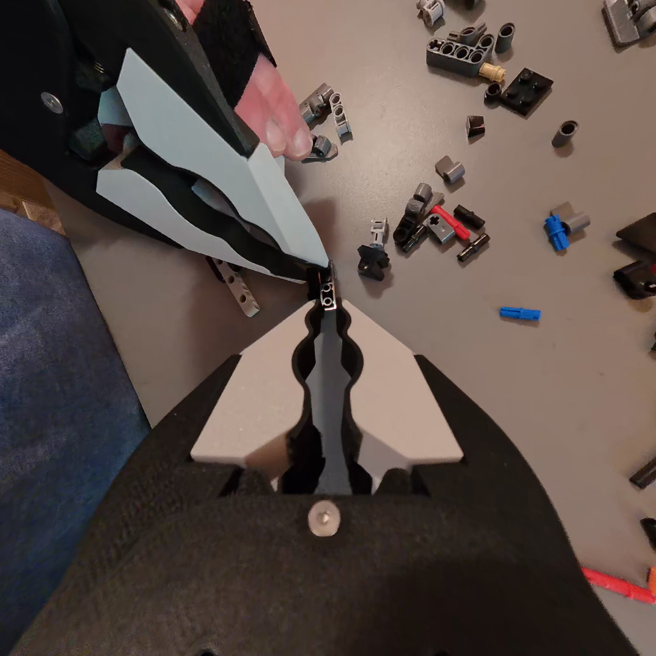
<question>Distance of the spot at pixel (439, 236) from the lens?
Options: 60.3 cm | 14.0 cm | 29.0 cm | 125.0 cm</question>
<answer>14.0 cm</answer>
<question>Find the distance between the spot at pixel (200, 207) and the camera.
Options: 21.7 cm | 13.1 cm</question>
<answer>13.1 cm</answer>
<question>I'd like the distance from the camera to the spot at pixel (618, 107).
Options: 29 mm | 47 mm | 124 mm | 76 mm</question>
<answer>124 mm</answer>
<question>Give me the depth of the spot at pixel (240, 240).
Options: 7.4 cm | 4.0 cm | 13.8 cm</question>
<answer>13.8 cm</answer>
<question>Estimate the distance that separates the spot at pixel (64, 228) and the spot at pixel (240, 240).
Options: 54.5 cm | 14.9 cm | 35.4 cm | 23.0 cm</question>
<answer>23.0 cm</answer>
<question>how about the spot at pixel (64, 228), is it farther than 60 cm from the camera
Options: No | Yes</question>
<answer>No</answer>
